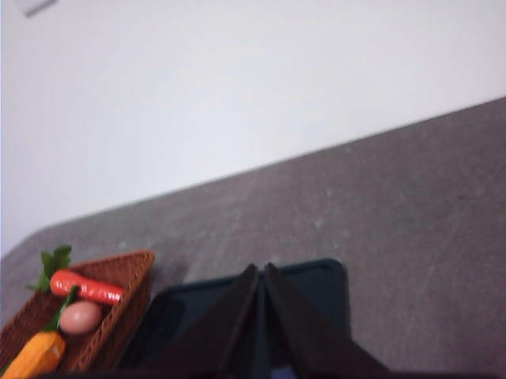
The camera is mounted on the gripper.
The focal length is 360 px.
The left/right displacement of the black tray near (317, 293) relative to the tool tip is 6.6 cm right.
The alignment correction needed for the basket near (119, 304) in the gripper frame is 16.8 cm left and 21.4 cm down.
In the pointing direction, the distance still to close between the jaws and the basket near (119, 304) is 24.6 cm.
